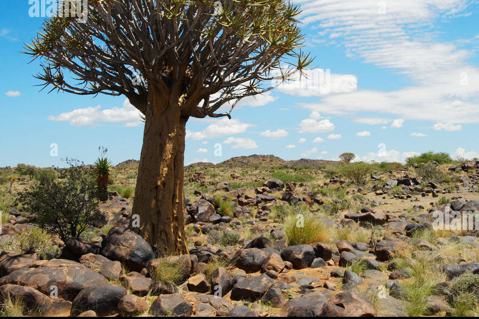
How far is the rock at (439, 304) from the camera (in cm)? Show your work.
Endpoints: (425, 309), (450, 309)
Real size: about 35.4 cm
Size in pixels = 450 - 425 = 25 px
Focal length: about 430 px
Depth = focal length * real size / size in pixels = 430 * 35.4 / 25 = 608.9 cm
